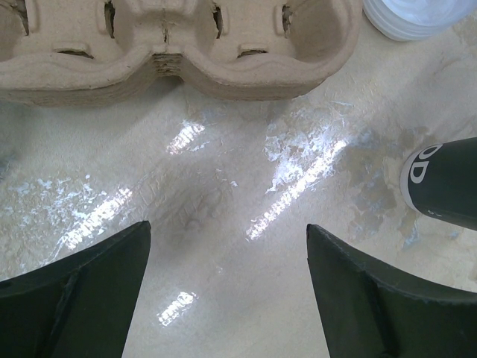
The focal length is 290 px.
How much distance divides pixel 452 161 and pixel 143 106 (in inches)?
9.00

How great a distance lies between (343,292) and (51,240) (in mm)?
203

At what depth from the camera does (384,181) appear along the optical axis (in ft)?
0.85

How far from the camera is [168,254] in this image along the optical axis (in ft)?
0.73

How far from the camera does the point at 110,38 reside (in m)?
0.17

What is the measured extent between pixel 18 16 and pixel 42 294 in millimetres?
168

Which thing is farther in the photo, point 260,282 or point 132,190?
point 260,282

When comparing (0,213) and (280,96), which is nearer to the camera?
(280,96)

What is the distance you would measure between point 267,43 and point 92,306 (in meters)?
0.18

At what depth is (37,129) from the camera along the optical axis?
0.20m

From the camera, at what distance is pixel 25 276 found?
78 millimetres

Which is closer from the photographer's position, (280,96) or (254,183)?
(280,96)

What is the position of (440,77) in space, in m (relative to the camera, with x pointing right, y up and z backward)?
(0.183, 0.096, -0.266)

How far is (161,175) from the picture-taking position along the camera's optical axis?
0.22 m

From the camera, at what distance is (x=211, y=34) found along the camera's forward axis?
7.03 inches

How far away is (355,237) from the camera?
10.05 inches

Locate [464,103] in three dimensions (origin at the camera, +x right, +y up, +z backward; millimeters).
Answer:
(210, 73, -273)
